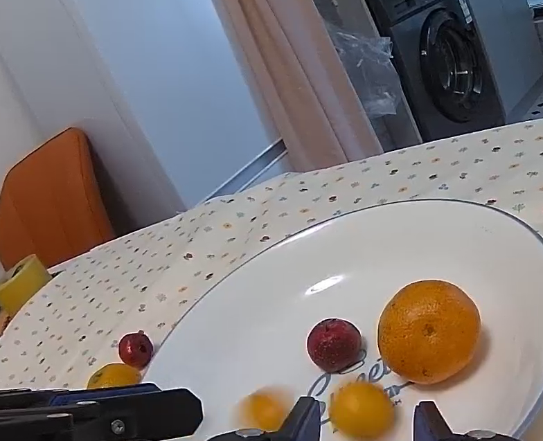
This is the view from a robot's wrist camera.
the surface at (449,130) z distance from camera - 174.9 cm
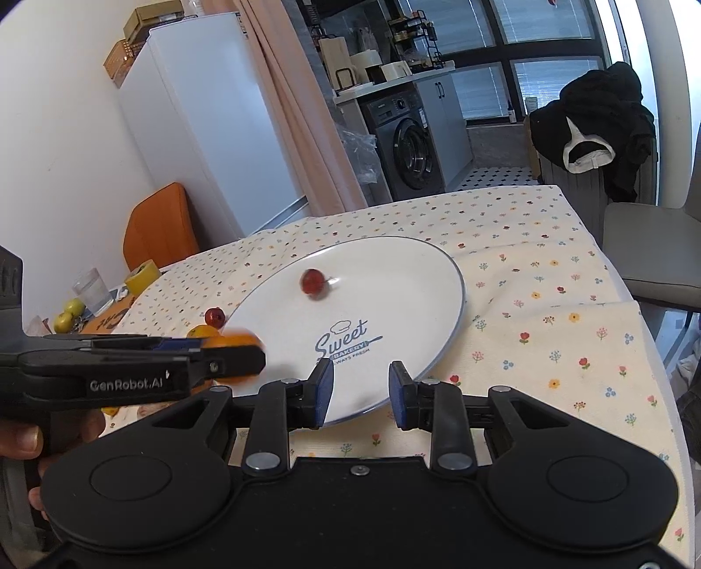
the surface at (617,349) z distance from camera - 16.1 cm
